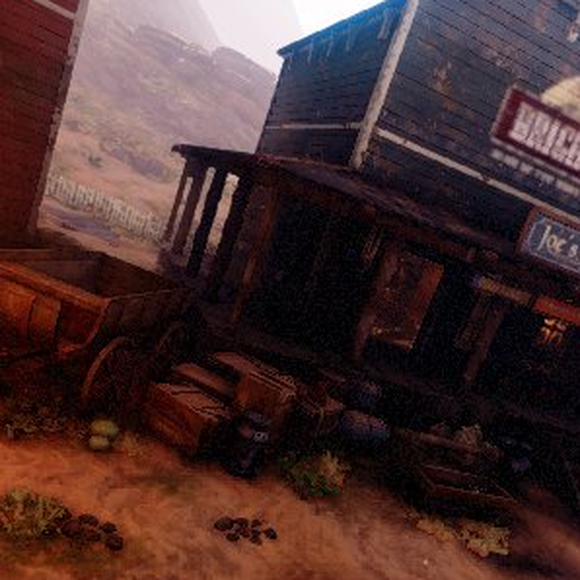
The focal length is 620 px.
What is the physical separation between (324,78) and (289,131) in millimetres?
1940

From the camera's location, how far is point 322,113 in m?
14.5

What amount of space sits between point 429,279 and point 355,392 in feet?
22.9

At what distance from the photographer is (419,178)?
12.4 m

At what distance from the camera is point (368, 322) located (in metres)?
10.7

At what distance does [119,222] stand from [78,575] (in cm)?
2321

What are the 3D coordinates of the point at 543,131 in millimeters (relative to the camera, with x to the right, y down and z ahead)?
(5102, -3065, 12891)

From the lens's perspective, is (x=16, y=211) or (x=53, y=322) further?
(x=16, y=211)

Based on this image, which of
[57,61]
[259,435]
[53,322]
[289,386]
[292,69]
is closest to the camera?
[53,322]

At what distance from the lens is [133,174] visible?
36.1 m

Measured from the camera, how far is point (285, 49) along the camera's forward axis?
60.6 feet

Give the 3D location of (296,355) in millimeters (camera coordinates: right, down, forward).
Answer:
(133, 1154, 10465)

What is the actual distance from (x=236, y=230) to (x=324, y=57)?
5.81 metres

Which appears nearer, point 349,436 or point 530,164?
point 349,436

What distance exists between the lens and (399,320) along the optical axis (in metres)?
16.6

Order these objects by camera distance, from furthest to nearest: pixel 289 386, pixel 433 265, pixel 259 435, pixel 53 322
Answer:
pixel 433 265, pixel 289 386, pixel 259 435, pixel 53 322

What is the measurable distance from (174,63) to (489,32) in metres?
48.9

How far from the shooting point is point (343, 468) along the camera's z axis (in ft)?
29.1

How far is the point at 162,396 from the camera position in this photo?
792 centimetres

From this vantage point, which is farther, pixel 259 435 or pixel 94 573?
pixel 259 435

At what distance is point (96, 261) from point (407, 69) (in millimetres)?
6515

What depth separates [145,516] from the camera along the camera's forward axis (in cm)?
599

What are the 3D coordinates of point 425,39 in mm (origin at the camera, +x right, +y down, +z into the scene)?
(2447, -4347, 11850)
